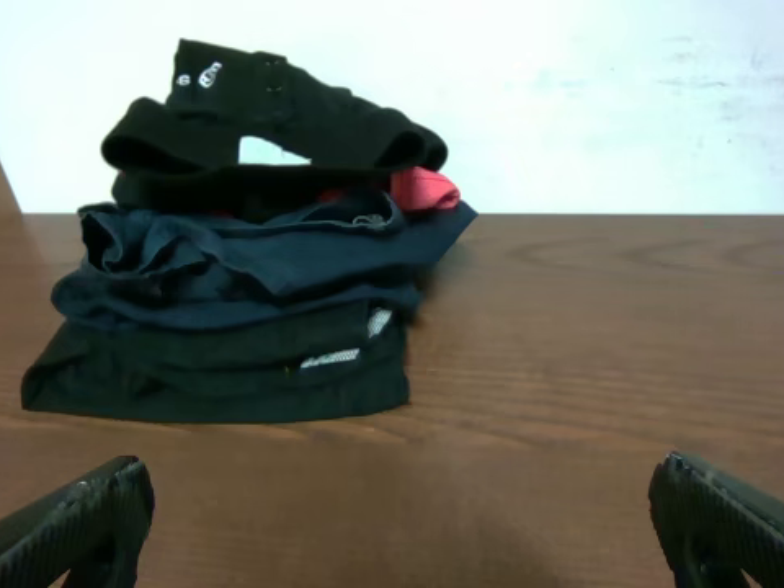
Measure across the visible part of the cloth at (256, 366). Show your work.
True size ≈ 25.4 cm
Opposite edges: (24, 382), (402, 356)
Size in pixels = √((402 − 24)² + (382 − 356)²) = 379 px
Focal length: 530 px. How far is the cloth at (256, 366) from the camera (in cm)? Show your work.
Depth = focal length × true size / size in pixels = 530 × 25.4 / 379 = 35.5 cm
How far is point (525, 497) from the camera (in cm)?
28.7
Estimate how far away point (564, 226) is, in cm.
57.7
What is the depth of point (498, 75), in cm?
53.0
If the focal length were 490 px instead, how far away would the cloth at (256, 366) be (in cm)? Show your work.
Depth = focal length × true size / size in pixels = 490 × 25.4 / 379 = 32.8 cm
